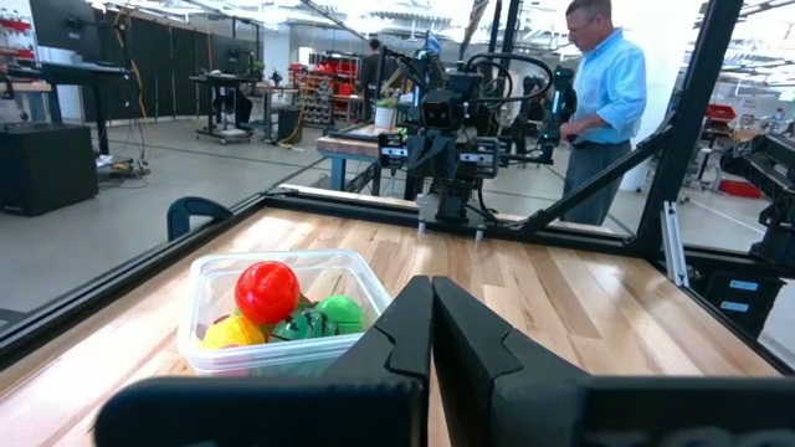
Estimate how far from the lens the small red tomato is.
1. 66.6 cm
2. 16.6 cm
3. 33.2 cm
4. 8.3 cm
3.
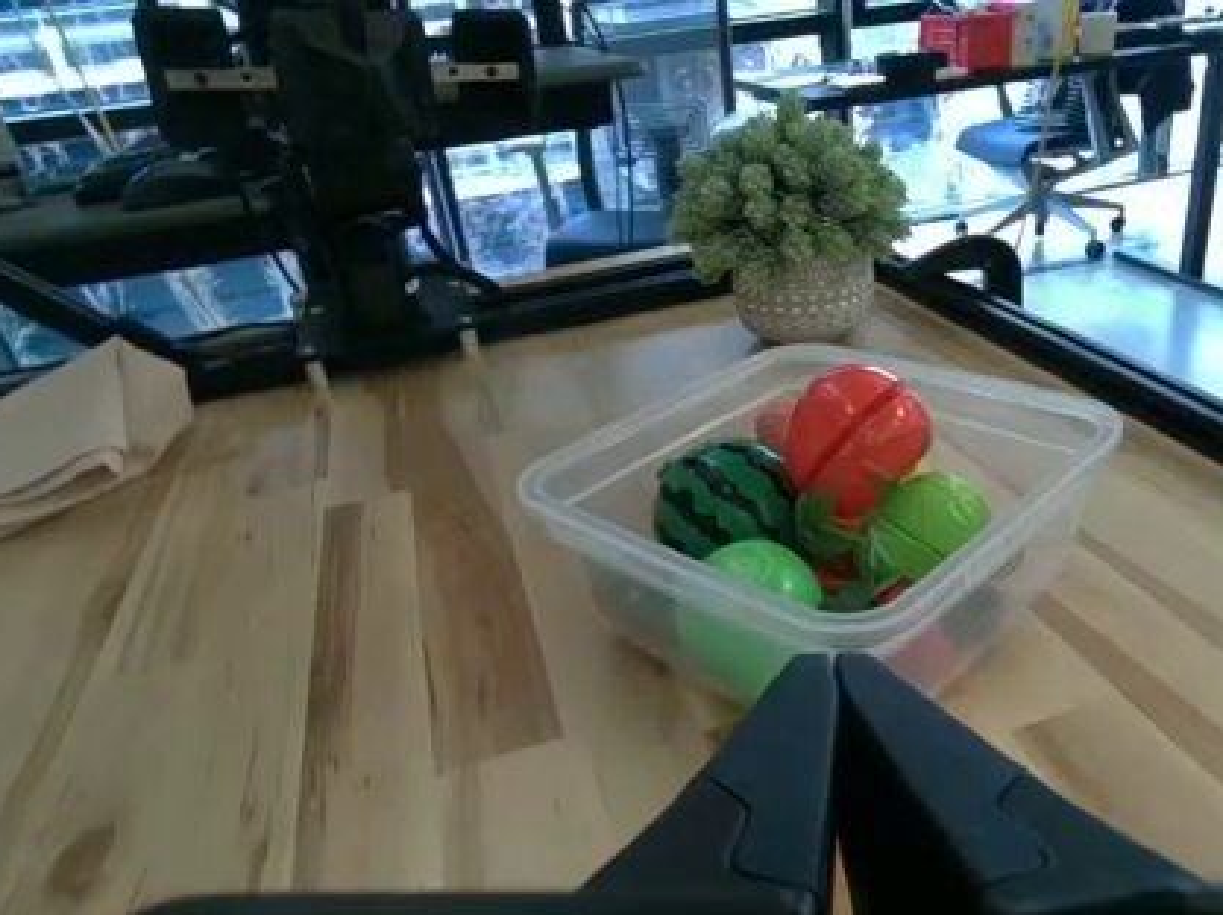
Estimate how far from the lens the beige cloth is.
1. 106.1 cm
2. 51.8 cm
2.
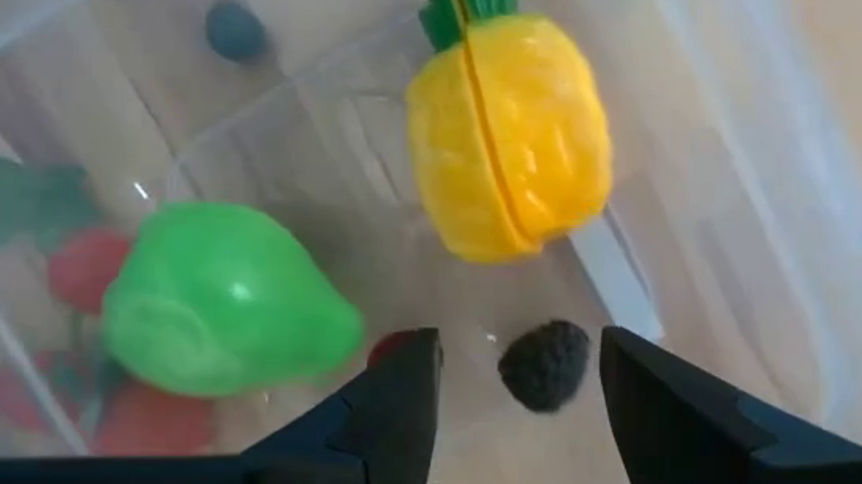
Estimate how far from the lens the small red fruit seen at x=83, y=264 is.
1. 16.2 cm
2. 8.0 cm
1.
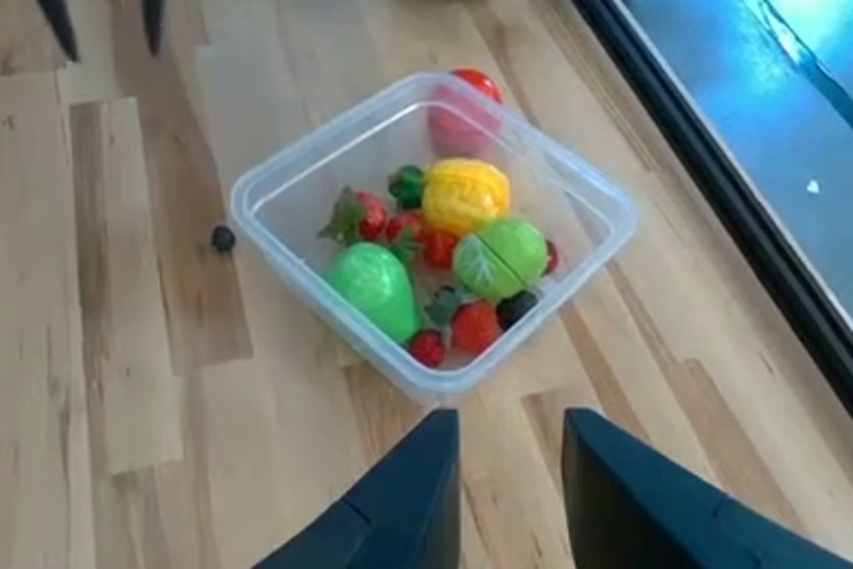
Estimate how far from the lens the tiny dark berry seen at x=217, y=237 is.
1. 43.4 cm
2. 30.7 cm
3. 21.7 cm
1.
